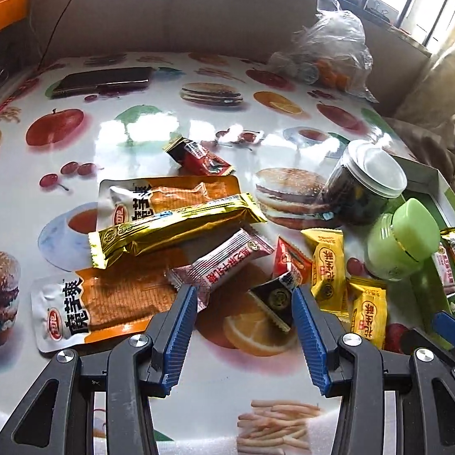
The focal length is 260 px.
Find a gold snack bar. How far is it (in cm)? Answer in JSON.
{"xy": [157, 231], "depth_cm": 16.2}
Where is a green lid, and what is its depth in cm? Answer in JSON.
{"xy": [415, 229], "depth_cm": 16.2}
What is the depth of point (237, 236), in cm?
17.7
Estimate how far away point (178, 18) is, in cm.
40.2
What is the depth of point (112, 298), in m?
0.144
